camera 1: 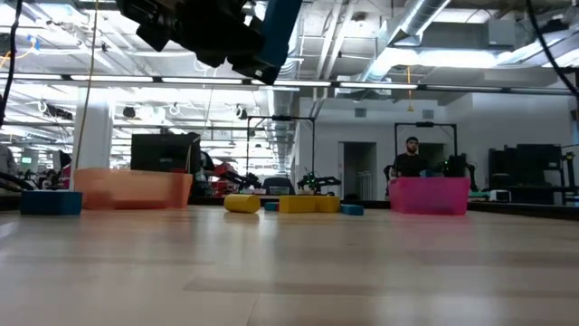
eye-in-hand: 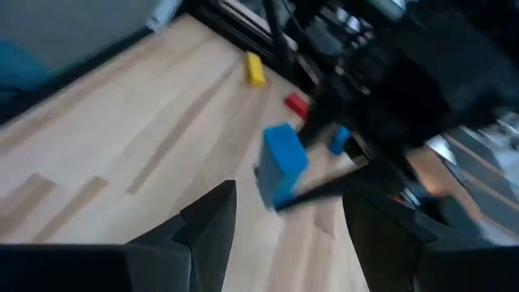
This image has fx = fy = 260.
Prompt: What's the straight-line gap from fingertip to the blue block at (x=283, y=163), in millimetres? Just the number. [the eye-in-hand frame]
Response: 43

